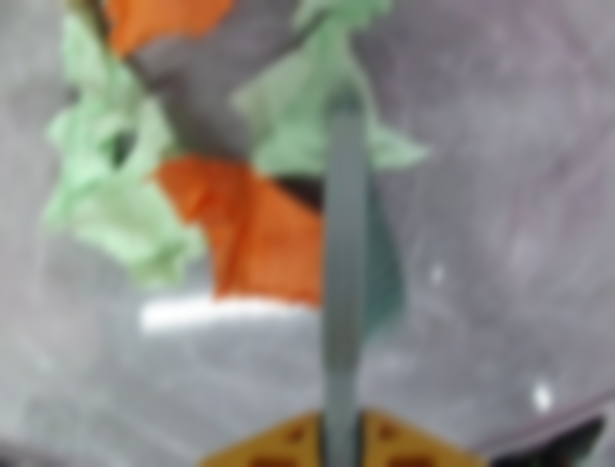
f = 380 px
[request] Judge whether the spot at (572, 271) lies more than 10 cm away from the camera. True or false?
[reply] True
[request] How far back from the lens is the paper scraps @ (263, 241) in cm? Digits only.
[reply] 18.3
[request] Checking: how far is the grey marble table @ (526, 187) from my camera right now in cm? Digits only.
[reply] 18.7
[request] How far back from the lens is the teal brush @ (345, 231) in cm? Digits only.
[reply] 8.0
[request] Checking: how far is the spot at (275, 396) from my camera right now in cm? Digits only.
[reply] 23.0
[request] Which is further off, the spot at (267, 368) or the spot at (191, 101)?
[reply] spot at (267, 368)
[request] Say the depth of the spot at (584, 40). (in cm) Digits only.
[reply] 15.7
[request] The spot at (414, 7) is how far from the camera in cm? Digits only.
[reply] 15.7
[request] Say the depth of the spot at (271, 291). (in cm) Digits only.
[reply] 19.3
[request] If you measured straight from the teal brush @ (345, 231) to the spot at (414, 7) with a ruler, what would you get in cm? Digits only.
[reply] 14.1
